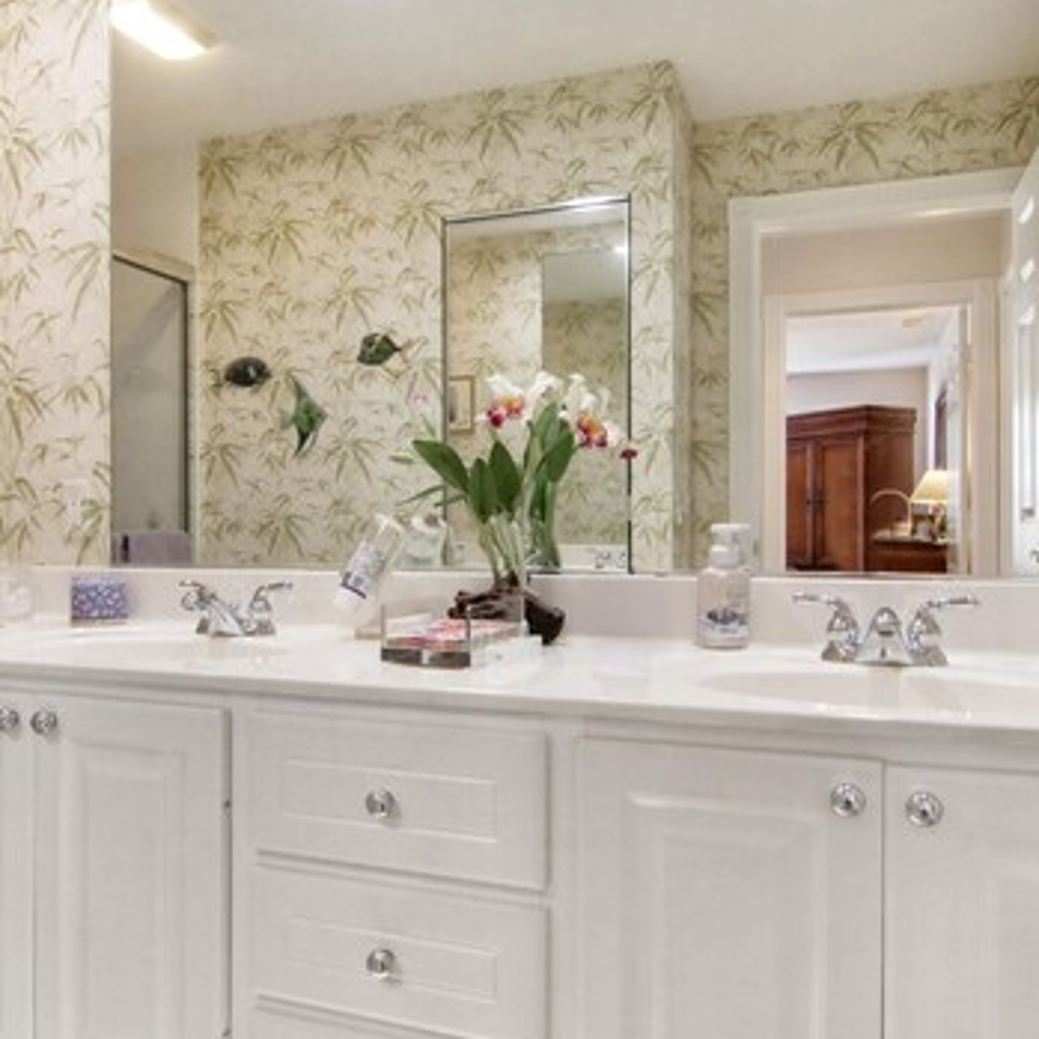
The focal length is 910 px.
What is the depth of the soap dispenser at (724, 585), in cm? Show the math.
Edge pixels: (724, 523), (723, 648)
Physical span ≈ 18.9 cm
Apparent span = √((724 − 723)² + (648 − 523)²) = 125 px
Distance = focal length × physical span / apparent span = 910 × 18.9 / 125 = 137.6 cm
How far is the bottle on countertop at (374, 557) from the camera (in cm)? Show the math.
Edge pixels: (395, 518), (343, 611)
Physical span ≈ 17.6 cm
Apparent span = √((395 − 343)² + (611 − 518)²) = 107 px
Distance = focal length × physical span / apparent span = 910 × 17.6 / 107 = 149.7 cm
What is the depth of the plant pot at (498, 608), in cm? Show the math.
Edge pixels: (456, 595), (564, 626)
Physical span ≈ 17.7 cm
Apparent span = √((564 − 456)² + (626 − 595)²) = 112 px
Distance = focal length × physical span / apparent span = 910 × 17.7 / 112 = 143.8 cm
